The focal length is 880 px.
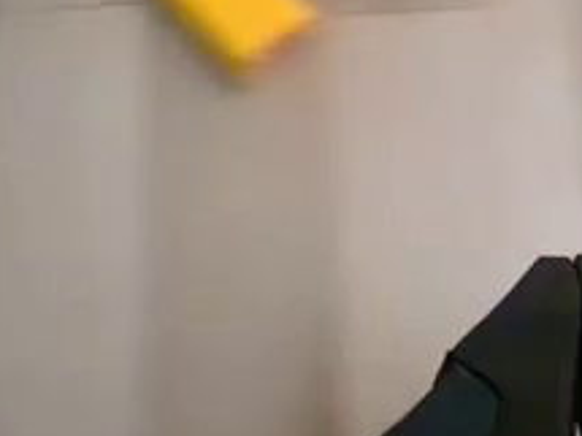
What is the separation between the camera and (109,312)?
22.6 centimetres

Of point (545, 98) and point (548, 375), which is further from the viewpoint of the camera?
point (545, 98)

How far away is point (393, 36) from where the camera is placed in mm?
233

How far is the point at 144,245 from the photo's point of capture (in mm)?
228

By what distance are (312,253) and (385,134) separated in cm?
3.6

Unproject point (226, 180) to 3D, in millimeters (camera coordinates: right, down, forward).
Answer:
(-15, -10, 230)

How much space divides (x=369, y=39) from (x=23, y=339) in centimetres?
11.1

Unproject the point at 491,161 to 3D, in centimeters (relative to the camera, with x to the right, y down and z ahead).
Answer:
(5.2, -1.5, 22.4)

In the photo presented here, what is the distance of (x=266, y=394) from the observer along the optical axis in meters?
0.219

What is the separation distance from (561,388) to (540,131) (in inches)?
6.58

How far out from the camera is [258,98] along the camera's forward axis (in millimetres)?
233

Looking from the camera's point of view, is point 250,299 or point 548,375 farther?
point 250,299

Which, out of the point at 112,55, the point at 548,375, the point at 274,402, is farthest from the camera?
the point at 112,55

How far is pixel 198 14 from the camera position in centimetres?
22.5

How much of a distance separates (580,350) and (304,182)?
154 mm

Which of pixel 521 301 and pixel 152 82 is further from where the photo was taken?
pixel 152 82

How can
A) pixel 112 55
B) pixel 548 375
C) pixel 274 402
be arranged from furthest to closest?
1. pixel 112 55
2. pixel 274 402
3. pixel 548 375

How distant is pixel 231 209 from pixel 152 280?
2.5 cm

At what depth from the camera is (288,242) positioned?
22.5 centimetres

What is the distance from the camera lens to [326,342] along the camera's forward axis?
220 millimetres

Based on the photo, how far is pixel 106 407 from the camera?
0.728 ft

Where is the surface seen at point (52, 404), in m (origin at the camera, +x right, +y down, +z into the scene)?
(-0.053, 0.042, 0.223)

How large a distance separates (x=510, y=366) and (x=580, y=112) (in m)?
0.169
